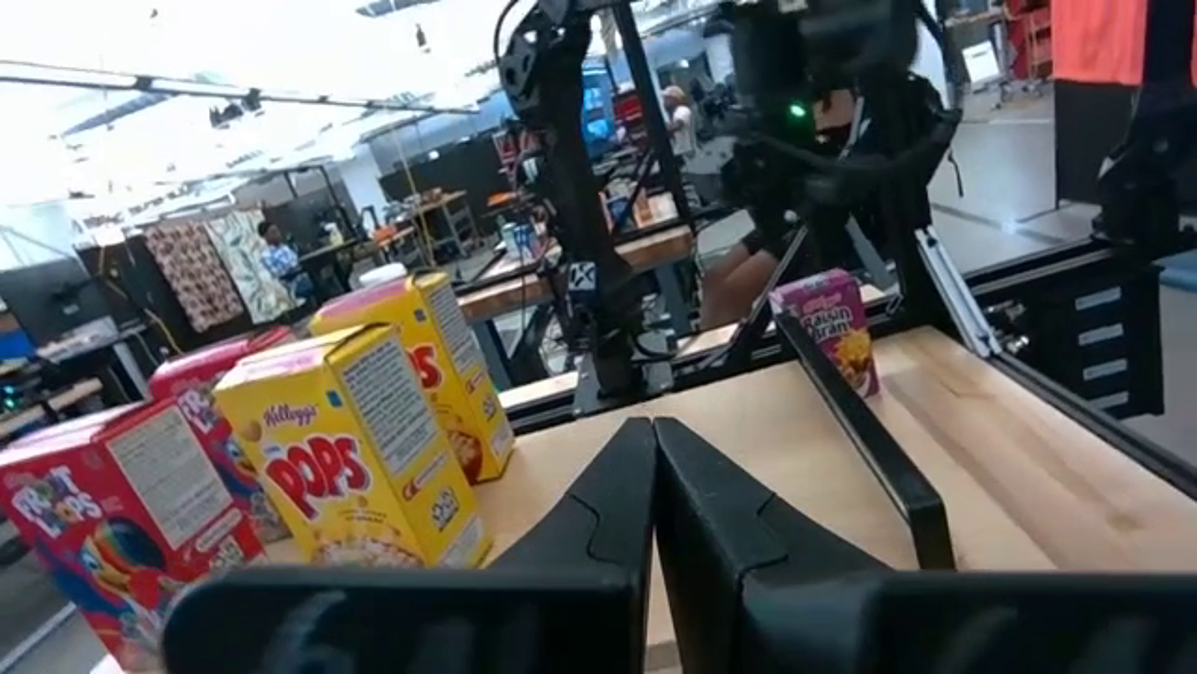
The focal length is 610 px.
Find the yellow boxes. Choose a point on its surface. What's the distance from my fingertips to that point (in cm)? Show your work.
Where the fingertips would meet: at (658, 449), depth ≈ 11.0 cm
Yellow boxes: at (356, 452), depth ≈ 24.7 cm
Forward = object depth − fingertip depth = 24.7 − 11.0 = 13.7 cm
Right of the fingertips ≈ -11.1 cm
Down from the fingertips ≈ 2.5 cm
Straight-line distance = √(forward² + right² + down²) = √(13.7² + (-11.1)² + 2.5²) = 17.8 cm
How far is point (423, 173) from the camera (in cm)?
495.0
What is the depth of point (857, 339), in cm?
58.9
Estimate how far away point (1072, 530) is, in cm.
37.8
